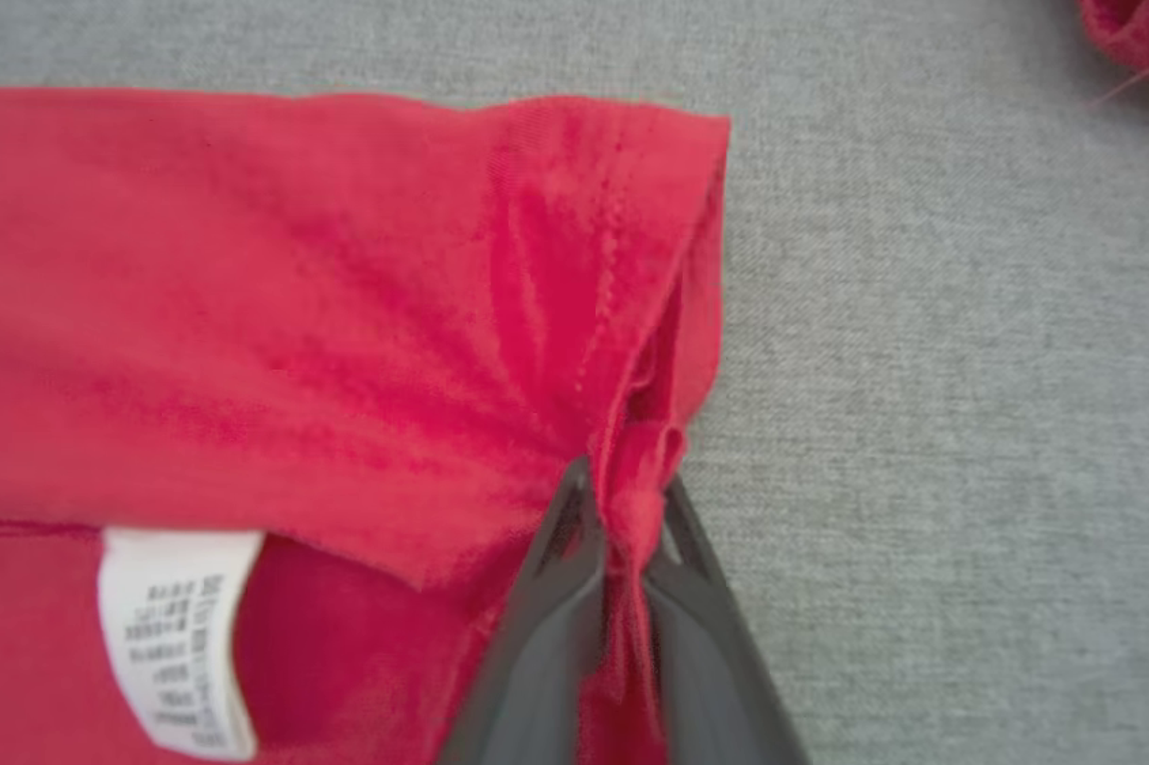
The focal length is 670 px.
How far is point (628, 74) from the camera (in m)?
0.14
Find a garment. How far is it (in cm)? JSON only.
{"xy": [114, 306], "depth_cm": 10.9}
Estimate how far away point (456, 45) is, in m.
0.14
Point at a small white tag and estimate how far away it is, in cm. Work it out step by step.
Pixel: (176, 575)
Opposite edges: (173, 749), (182, 531)
Apparent size = √((182 - 173)² + (749 - 531)²) = 218 px
Real size ≈ 3.0 cm
Distance from the camera = focal length · real size / apparent size = 670 · 3.0 / 218 = 9.2 cm
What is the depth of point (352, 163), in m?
0.12
